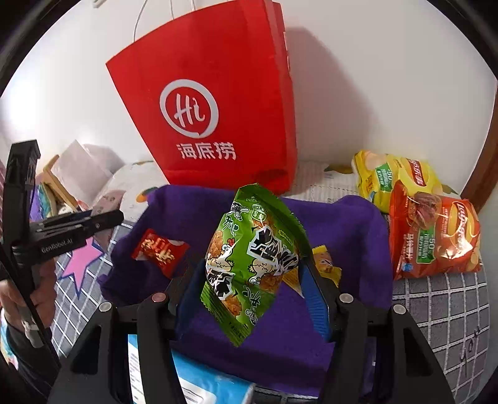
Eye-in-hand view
Input: Dragging both straight at the camera, does the green snack packet @ (258, 241) reach it before the small red packet @ (163, 251)?
Output: Yes
Input: With scissors working down from the picture's top, which of the yellow packet @ (377, 173) or the green snack packet @ (258, 241) do they reach first?
Output: The yellow packet
Input: Setting something down next to the small red packet @ (163, 251) but not between the yellow packet @ (377, 173) and the small red packet @ (163, 251), which side of the small red packet @ (163, 251) should it go, left or right?
Output: Left
Input: In which direction, rightward or leftward from the camera, would a sideways sweep of the green snack packet @ (258, 241) bring it into contact with the yellow packet @ (377, 173)?
Output: Rightward
Input: One person says the green snack packet @ (258, 241) is left of the small red packet @ (163, 251) in the camera view; another says right. Which word did the correct person use: right or left?
Output: Right
